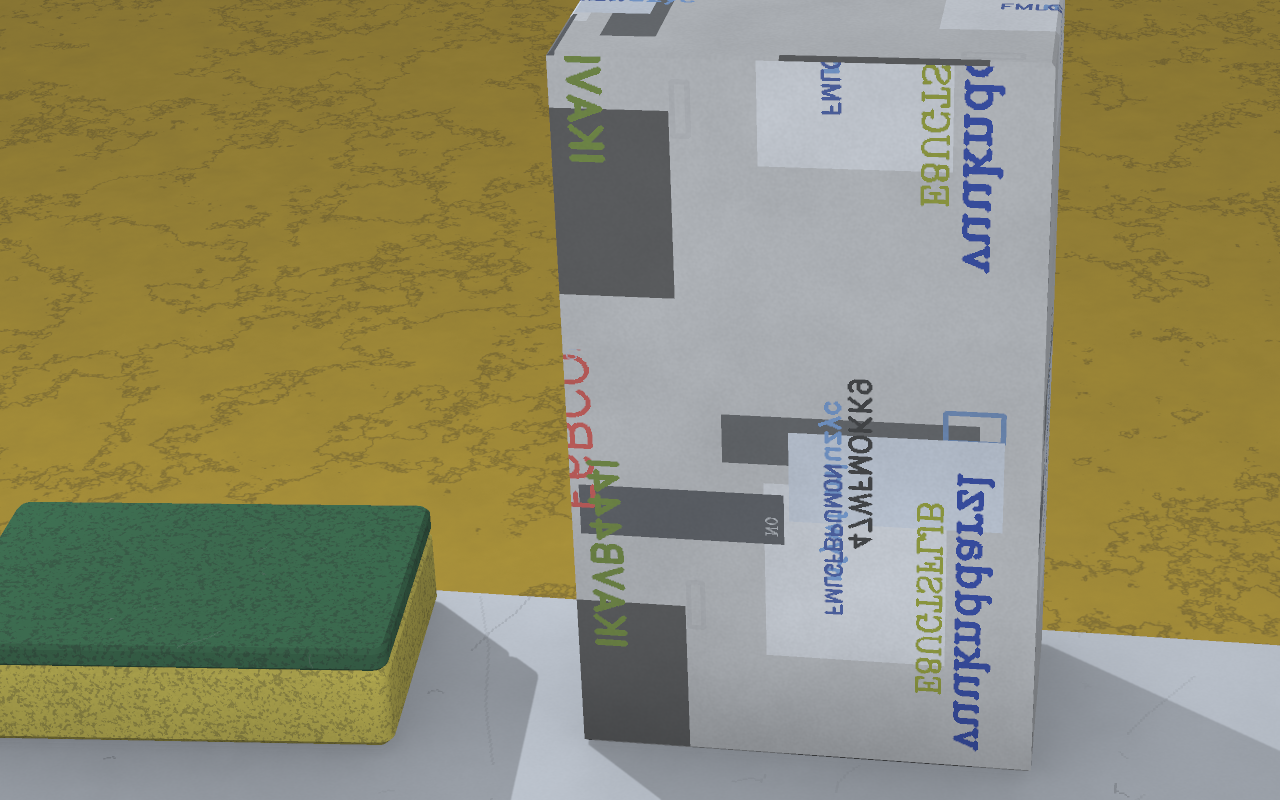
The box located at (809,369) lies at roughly 56.5 cm from the camera.
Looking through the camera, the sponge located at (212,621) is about 62.2 cm away.
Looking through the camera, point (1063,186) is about 280.4 cm away.
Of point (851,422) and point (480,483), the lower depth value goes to point (851,422).
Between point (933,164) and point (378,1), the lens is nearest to point (933,164).
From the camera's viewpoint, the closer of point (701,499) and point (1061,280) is point (701,499).
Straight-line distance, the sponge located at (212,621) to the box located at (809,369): 16.0 cm.
